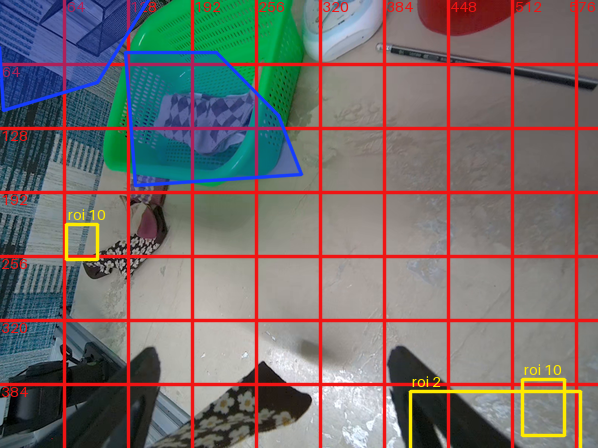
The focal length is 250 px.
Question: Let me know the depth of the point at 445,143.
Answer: approx. 26.2 cm

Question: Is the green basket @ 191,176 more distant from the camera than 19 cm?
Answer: yes

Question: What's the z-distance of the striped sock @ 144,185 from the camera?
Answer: approx. 50.3 cm

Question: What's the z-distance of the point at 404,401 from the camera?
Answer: approx. 9.0 cm

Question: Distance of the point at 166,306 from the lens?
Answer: approx. 42.5 cm

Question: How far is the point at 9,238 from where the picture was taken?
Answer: approx. 54.5 cm

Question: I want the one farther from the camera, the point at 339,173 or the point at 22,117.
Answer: the point at 22,117

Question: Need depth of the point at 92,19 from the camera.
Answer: approx. 59.6 cm

